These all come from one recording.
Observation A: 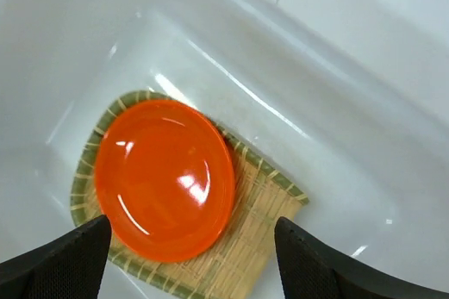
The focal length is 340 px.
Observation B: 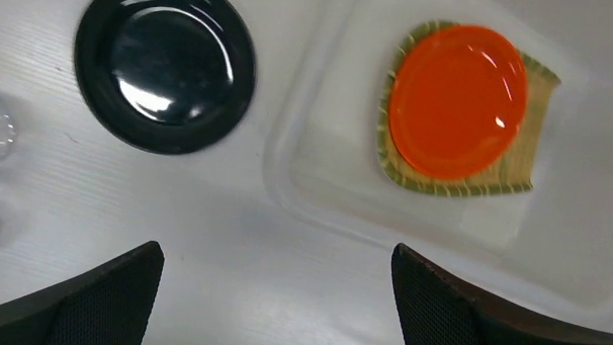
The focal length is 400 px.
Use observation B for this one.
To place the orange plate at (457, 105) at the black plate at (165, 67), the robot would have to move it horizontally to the left in the image.
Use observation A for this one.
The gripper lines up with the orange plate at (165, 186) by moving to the left.
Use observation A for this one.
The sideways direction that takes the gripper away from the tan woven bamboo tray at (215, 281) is left.
